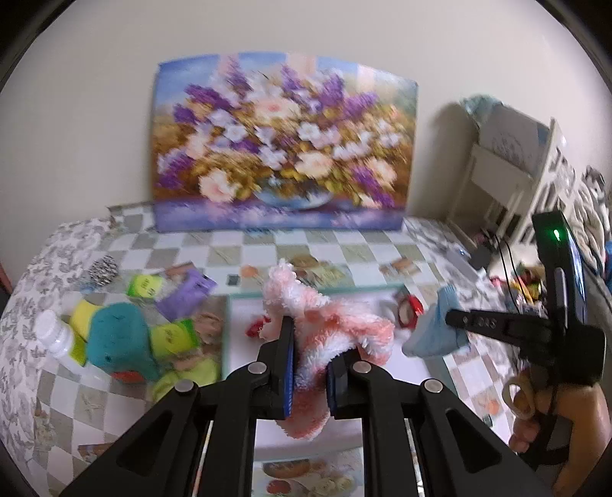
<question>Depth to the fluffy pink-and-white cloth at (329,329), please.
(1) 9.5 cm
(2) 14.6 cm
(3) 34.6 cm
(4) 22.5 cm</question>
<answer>1</answer>
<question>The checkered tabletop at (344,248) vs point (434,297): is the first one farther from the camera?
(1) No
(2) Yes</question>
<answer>2</answer>
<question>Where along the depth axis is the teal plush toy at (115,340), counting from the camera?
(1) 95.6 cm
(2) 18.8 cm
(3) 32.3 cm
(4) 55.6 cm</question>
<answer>2</answer>
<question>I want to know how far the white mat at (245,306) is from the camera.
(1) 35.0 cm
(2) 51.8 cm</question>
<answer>1</answer>
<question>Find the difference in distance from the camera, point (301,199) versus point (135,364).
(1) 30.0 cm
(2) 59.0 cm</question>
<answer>1</answer>
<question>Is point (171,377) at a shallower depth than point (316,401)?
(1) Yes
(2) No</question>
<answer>2</answer>
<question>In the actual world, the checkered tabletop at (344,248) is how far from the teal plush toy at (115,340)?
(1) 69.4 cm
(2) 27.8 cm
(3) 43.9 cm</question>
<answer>3</answer>
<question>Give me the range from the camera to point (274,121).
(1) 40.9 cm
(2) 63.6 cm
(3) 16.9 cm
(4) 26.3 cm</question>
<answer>1</answer>
